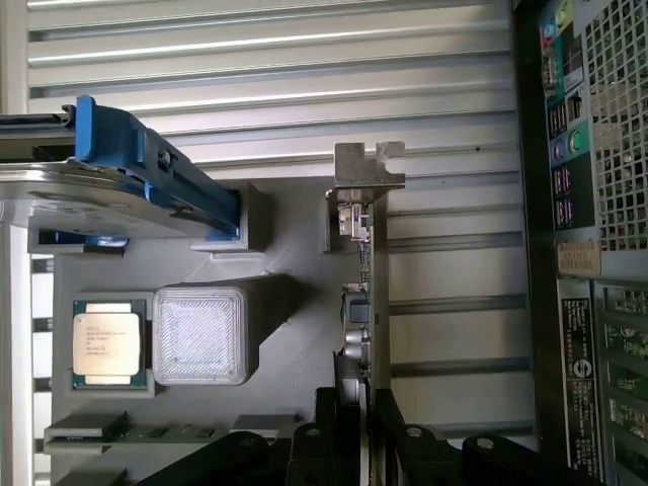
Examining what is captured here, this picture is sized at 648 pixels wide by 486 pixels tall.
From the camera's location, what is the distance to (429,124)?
252 millimetres

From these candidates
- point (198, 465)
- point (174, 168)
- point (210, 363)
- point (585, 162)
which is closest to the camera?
point (198, 465)

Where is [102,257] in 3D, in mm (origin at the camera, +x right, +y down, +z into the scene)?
(-140, 6, 251)

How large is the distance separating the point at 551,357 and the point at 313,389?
141mm

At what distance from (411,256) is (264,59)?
0.526ft

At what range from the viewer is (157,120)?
26.4 centimetres

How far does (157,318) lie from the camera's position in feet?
0.365

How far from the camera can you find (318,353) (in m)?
0.246

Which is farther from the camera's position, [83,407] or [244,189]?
[83,407]

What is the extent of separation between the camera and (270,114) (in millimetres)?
259

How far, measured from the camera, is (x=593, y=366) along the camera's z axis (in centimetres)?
21.7

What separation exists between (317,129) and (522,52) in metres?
0.131

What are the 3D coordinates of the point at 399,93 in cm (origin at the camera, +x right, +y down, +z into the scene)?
(4.9, -9.9, 25.4)

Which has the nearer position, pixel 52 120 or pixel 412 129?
pixel 52 120

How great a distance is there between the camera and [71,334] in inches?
9.79

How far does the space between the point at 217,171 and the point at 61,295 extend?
12.7 cm

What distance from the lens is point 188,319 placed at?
4.34 inches

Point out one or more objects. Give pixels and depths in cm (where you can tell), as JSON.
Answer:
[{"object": "gpu", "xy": [379, 274]}, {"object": "grey parts tray", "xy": [300, 218], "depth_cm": 25.1}]
